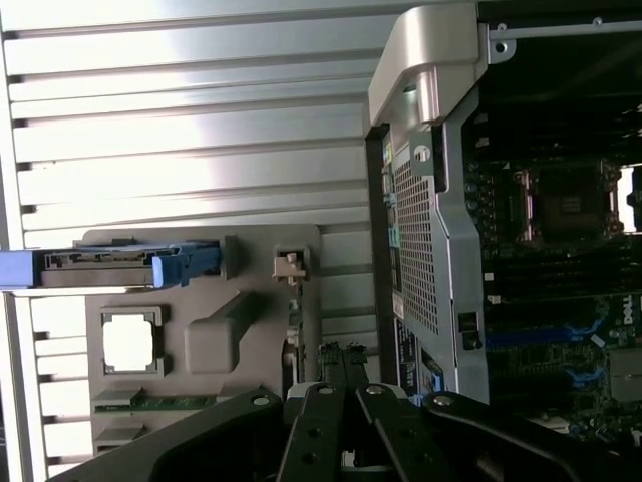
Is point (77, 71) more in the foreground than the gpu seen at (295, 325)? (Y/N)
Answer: N
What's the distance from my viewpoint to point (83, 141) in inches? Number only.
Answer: 14.4
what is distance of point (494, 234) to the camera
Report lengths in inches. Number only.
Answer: 13.8
